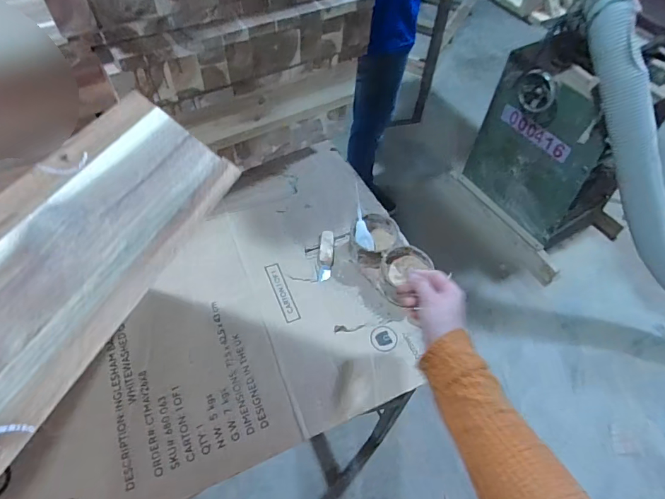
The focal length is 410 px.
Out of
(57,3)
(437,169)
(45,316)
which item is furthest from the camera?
(437,169)

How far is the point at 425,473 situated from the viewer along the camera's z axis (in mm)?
1184

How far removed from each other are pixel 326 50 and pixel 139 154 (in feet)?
1.511

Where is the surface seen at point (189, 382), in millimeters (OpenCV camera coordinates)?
(-195, 182, 562)

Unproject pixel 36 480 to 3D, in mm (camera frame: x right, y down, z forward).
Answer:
(-349, 272, 491)

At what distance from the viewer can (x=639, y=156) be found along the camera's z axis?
109.5 cm

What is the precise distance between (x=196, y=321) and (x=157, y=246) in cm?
35.7

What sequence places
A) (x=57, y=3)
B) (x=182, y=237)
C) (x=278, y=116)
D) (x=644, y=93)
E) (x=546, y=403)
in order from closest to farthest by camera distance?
1. (x=182, y=237)
2. (x=57, y=3)
3. (x=278, y=116)
4. (x=644, y=93)
5. (x=546, y=403)

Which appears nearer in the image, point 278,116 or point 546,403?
point 278,116

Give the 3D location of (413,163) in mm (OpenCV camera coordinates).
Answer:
(420, -446, 2094)

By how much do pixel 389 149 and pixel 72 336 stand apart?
6.910 feet

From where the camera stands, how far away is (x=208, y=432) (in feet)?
1.729

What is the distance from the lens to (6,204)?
0.809 feet

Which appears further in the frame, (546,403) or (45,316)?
(546,403)

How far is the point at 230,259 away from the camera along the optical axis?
679mm

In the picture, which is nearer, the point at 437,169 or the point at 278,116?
the point at 278,116

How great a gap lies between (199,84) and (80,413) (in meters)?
0.470

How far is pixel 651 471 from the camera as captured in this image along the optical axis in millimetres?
1255

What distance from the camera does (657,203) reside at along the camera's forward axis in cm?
114.8

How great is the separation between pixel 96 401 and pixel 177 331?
0.129m

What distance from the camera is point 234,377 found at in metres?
0.566

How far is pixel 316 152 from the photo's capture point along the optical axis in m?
0.851

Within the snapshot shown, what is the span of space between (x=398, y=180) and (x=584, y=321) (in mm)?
1001
